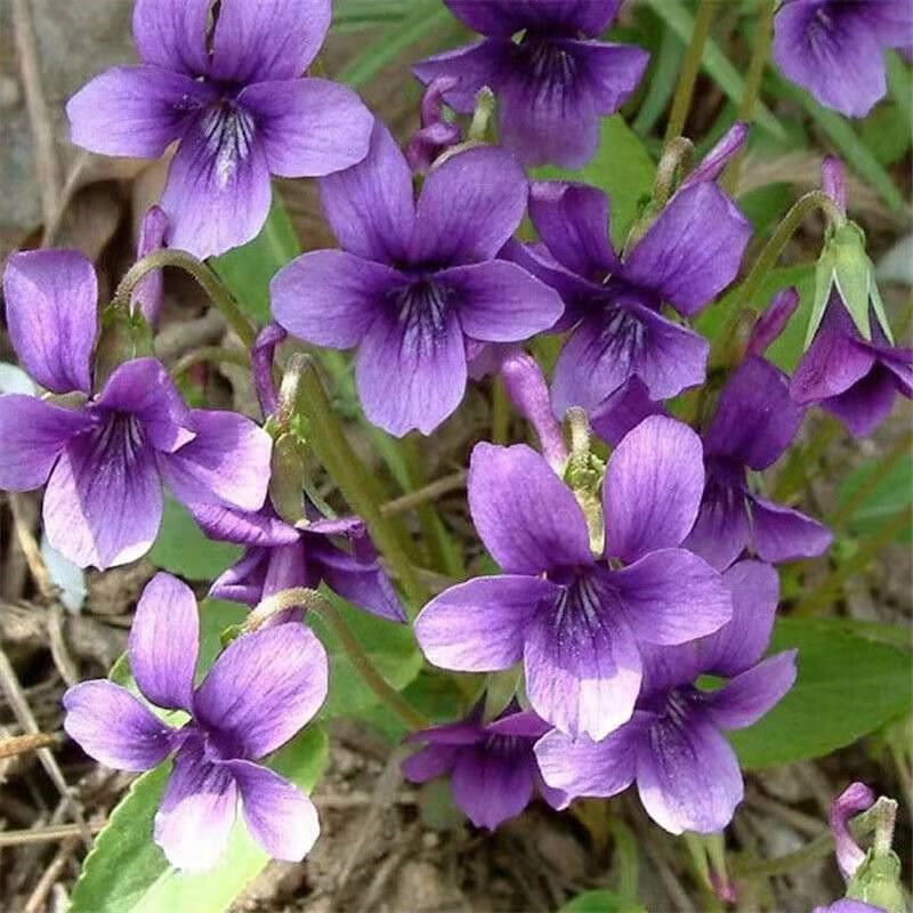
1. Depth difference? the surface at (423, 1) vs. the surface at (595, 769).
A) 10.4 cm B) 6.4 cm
B)
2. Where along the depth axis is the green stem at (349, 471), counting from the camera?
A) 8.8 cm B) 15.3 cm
B)
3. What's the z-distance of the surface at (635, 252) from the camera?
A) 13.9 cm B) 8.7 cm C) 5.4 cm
A)
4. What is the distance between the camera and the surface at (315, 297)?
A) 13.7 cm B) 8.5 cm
A)
